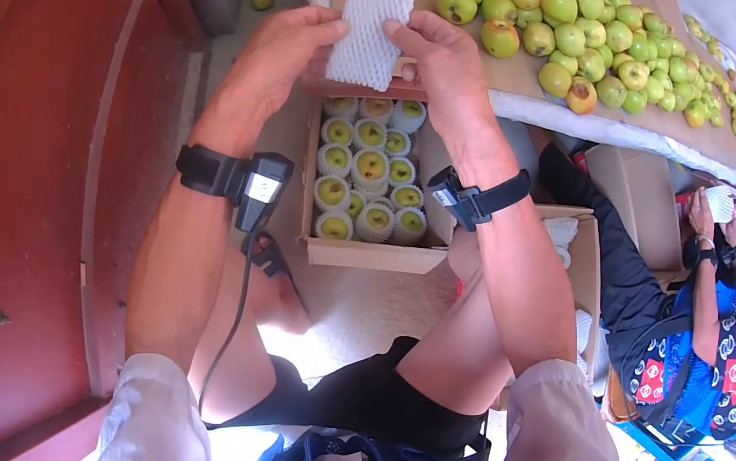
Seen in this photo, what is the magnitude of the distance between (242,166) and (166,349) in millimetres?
179

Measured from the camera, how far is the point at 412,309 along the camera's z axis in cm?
81.5

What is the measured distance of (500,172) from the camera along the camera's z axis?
275 millimetres

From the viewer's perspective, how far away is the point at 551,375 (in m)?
0.27

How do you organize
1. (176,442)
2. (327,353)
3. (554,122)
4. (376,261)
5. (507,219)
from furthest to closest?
(327,353)
(376,261)
(554,122)
(507,219)
(176,442)

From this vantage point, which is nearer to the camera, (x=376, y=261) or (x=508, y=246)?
(x=508, y=246)

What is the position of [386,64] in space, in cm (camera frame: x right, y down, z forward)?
(2.2, -16.6, 31.4)

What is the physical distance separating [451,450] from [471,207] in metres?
0.36

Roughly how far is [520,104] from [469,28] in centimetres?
15.1

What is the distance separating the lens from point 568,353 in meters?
0.28

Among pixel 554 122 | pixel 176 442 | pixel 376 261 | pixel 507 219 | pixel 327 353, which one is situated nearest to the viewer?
pixel 176 442

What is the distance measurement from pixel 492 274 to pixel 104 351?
50.9cm

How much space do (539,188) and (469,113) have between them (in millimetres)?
713

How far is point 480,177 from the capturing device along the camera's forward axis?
286 millimetres

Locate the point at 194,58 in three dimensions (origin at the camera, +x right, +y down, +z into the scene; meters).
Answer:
(-0.455, -0.481, 0.759)

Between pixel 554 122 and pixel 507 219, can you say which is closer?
pixel 507 219

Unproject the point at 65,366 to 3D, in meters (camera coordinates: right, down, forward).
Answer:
(-0.402, 0.178, 0.295)

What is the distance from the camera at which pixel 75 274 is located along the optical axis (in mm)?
344

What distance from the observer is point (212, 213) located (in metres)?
0.27

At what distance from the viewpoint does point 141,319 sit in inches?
9.56

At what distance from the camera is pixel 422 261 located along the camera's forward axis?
605mm

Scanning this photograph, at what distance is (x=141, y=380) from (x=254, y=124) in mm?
237

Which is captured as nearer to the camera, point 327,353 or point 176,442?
point 176,442
